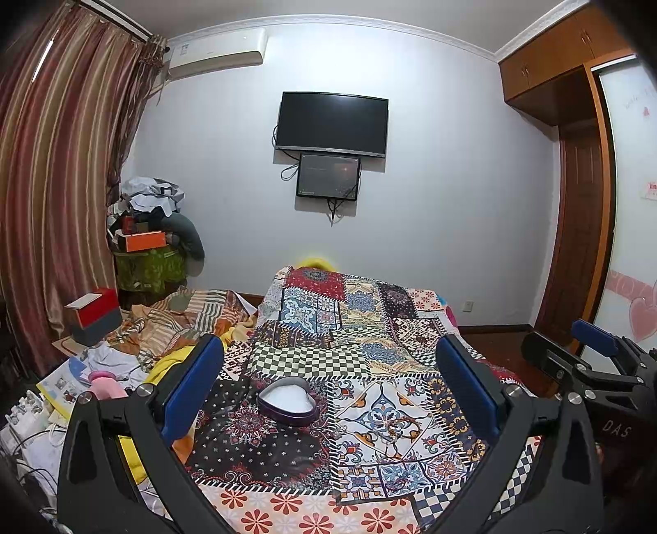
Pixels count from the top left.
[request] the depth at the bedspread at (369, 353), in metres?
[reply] 0.583
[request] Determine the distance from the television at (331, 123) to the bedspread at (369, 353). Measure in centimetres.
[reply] 145.9
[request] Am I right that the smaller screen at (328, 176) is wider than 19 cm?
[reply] yes
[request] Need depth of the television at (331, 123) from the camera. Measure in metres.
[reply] 1.480
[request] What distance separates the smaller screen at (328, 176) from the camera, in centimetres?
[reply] 155.8
